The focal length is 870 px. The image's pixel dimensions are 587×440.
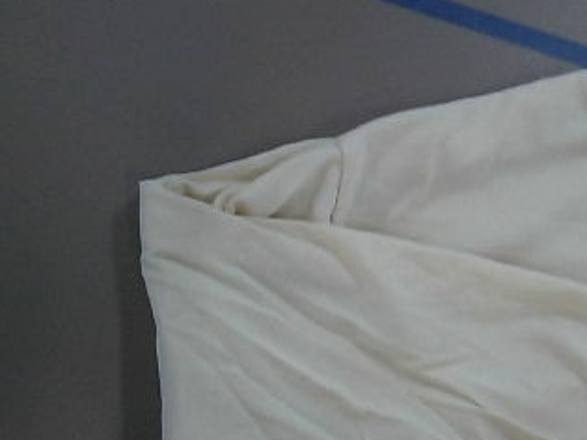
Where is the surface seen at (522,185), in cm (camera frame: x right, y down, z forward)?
(9.2, -1.4, 34.2)

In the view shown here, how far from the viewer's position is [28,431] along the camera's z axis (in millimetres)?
304

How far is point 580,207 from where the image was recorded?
1.122ft

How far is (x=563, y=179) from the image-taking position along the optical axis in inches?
13.56

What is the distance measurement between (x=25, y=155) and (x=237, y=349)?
4.31 inches

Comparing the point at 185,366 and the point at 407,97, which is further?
the point at 407,97

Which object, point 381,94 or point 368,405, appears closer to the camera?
point 368,405

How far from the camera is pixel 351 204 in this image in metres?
0.333

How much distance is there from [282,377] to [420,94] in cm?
13.2

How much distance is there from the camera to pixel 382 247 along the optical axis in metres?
0.331

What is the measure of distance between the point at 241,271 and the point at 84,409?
0.239 ft

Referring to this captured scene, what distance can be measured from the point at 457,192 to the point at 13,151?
0.553ft

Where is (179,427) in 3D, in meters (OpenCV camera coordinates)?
(-0.038, 0.069, 0.288)

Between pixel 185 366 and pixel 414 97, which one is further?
pixel 414 97

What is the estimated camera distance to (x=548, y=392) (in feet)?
1.053

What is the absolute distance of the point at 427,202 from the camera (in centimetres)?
33.7

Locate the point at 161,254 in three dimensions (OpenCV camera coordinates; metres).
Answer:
(-0.046, 0.012, 0.309)

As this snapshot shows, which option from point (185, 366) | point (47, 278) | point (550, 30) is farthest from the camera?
point (550, 30)

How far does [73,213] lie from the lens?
32.7 cm

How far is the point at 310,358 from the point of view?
311mm

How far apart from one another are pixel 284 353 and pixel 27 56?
0.495ft

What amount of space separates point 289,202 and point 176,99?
0.201 ft

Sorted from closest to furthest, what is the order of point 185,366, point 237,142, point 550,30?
point 185,366 < point 237,142 < point 550,30
